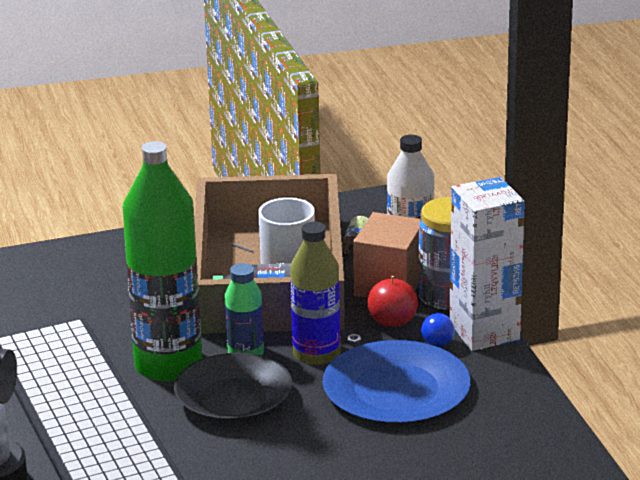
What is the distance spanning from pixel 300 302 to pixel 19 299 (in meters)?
0.432

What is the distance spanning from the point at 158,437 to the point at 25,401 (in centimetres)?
18.1

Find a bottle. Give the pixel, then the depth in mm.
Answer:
[315, 298], 2554 mm

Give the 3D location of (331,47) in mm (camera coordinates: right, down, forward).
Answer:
(31, -520, 5476)

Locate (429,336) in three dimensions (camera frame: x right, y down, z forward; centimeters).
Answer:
(14.1, 12.4, 261.3)

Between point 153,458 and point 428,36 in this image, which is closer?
point 153,458

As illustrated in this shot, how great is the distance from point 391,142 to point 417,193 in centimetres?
225.8

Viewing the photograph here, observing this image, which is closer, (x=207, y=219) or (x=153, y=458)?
(x=153, y=458)

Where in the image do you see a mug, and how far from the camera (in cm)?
(282,229), 273.9 cm

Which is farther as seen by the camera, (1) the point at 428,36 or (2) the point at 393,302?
(1) the point at 428,36

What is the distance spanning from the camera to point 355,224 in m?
2.856

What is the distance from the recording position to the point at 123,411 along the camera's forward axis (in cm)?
248.9

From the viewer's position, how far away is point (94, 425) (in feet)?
8.100

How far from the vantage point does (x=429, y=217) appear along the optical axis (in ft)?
8.711

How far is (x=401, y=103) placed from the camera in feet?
17.051

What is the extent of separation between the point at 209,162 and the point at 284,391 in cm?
245.4

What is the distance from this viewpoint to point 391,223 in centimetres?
274.7

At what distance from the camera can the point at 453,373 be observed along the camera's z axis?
8.390 feet

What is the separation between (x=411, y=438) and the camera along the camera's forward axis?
2.455 m
